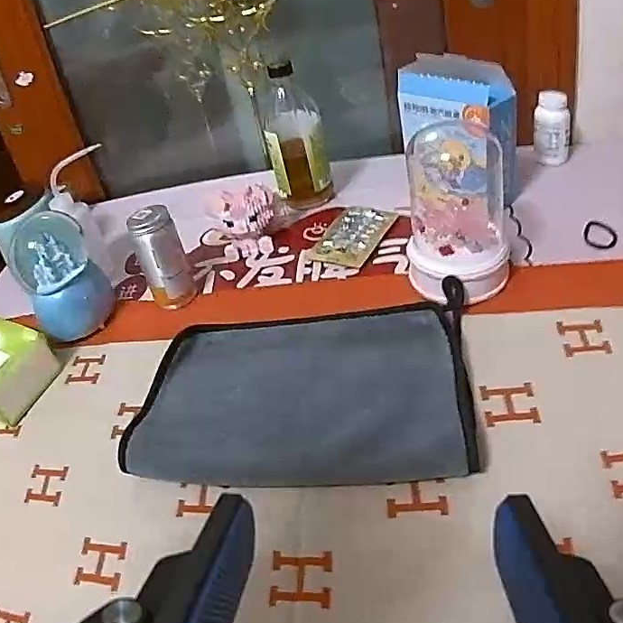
Operator: To shift a digital zoom from framing the bottle at (288,114) to framing the snow globe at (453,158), which horizontal direction must the view pan in the image, right or left?
A: right
B: left
Robot: A
Operator: If I exchange the positions of the bottle at (288,114) and the snow globe, which way does the snow globe travel in this photo, right or left?
A: right
B: left
Robot: B
